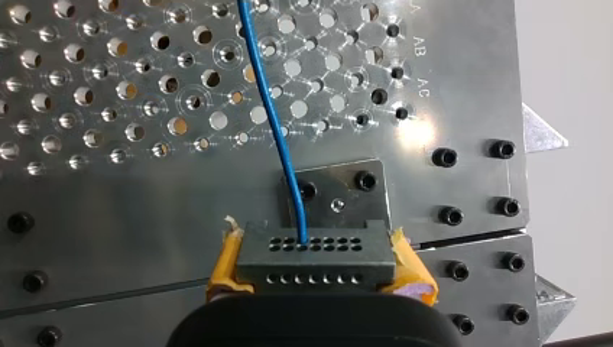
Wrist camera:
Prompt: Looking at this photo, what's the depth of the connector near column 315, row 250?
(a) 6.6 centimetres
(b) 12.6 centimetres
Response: b

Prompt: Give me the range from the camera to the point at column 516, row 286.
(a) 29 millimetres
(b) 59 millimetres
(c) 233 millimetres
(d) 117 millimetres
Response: c

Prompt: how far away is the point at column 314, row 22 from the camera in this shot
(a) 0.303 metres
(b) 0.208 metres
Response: b

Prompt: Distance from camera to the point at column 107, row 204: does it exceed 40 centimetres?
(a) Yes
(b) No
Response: b

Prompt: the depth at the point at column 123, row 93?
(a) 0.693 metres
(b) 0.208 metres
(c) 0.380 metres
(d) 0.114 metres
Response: b

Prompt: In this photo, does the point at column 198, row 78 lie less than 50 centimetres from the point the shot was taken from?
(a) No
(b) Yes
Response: b

